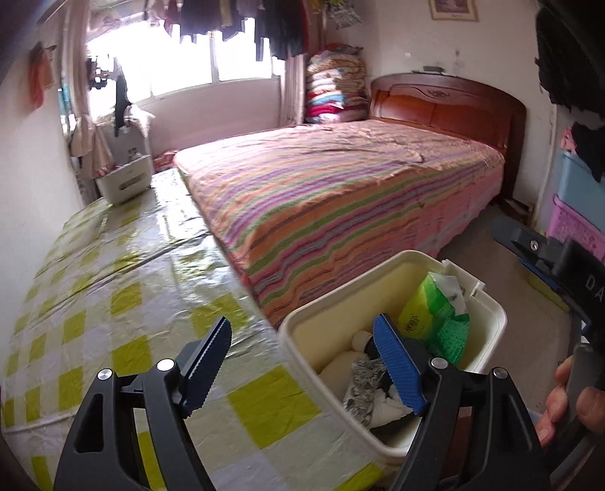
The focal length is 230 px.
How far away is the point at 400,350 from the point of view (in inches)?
3.22

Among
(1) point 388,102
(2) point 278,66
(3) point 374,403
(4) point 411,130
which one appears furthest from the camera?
(2) point 278,66

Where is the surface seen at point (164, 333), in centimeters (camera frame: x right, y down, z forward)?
(-14.7, 8.2, 20.6)

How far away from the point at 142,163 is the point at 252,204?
1.656 feet

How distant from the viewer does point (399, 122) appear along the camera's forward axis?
1.861 metres

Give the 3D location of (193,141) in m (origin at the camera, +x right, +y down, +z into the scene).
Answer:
(-1.258, -1.327, 2.224)

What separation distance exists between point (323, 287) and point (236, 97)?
2769 mm

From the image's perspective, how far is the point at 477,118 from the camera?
4.056 feet

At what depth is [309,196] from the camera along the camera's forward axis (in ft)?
1.438

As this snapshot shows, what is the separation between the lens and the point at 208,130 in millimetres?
2261

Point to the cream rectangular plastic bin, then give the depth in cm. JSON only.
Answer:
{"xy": [492, 320], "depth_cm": 19.3}

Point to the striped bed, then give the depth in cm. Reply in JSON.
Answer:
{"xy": [340, 212], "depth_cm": 43.9}

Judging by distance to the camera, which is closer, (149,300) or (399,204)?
(149,300)

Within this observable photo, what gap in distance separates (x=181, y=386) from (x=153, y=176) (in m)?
1.037

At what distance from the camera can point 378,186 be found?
495 mm

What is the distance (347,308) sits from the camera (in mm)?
246

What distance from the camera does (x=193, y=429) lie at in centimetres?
12.9

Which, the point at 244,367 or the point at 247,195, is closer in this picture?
the point at 244,367

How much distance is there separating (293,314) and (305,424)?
3.99 inches
